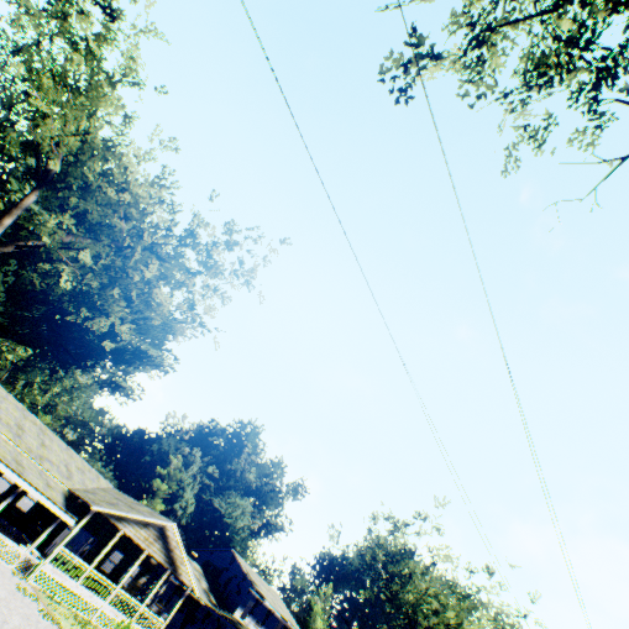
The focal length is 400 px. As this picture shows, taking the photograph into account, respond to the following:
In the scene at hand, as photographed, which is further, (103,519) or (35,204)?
(35,204)

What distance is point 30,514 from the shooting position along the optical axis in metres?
25.8

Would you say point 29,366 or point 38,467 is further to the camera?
point 29,366

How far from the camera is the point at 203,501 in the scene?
5883 cm

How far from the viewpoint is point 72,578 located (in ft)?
75.6

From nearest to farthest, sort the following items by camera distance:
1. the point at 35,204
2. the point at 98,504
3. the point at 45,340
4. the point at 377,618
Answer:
the point at 98,504
the point at 35,204
the point at 45,340
the point at 377,618

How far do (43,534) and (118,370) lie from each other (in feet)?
121

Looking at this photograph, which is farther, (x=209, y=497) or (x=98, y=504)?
(x=209, y=497)

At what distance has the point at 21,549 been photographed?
70.9 feet

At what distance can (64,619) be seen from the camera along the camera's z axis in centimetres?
1981

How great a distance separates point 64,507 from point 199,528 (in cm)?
4133

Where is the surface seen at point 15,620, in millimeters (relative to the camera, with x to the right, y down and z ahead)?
(-11394, 11709, 14727)

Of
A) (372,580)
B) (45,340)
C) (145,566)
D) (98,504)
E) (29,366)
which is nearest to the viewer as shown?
(98,504)

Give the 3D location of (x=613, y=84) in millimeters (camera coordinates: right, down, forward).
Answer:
(5409, -4135, 7270)

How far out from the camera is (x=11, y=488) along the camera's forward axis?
994 inches

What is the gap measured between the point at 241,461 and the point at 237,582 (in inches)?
1016

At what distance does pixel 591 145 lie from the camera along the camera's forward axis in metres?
7.02

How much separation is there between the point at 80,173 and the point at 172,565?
2620cm

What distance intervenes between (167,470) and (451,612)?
121 feet

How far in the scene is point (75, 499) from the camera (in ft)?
88.6

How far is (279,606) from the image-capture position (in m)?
44.9

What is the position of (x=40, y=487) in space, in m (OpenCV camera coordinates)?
(-15.78, 10.01, 22.50)

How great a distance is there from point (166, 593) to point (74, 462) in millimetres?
14912
